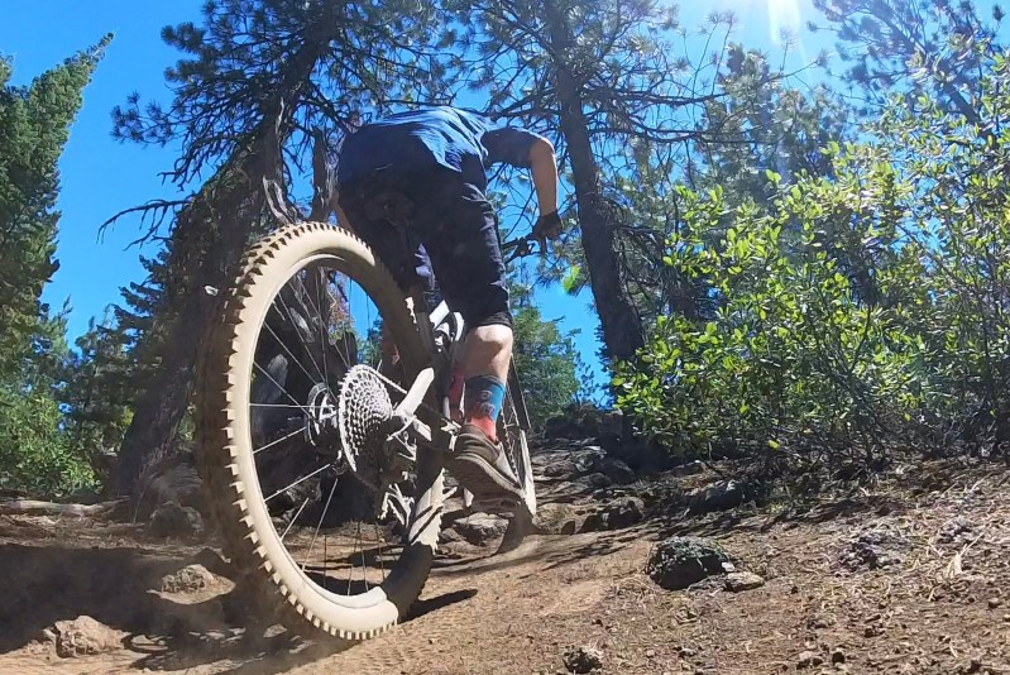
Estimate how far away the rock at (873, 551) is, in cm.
190.5
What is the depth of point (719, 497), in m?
3.289
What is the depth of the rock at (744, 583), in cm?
190.3
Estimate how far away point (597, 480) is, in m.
5.125
